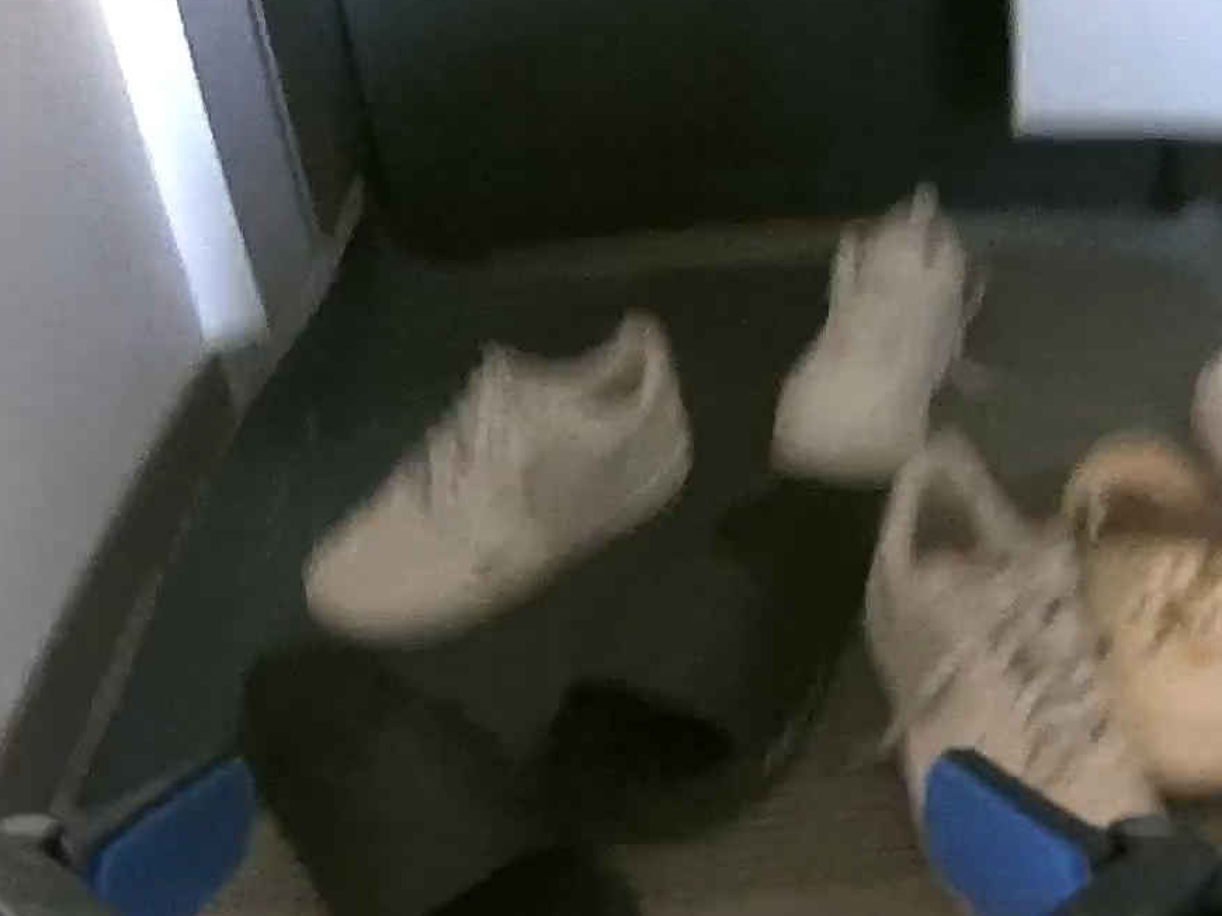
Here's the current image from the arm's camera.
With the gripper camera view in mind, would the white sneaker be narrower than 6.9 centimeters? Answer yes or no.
No.
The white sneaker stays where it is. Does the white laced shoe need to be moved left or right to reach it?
left
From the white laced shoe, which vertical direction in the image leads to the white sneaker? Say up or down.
up
